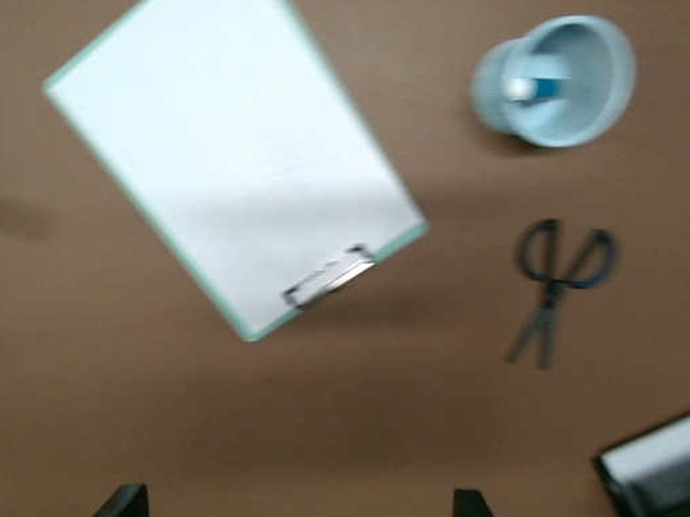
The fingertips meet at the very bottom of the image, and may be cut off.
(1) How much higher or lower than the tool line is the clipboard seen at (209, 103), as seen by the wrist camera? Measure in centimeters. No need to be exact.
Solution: up by 21 centimetres
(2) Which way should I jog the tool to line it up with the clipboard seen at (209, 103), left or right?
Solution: left
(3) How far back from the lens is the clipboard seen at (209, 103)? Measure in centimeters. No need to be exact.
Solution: 47 centimetres
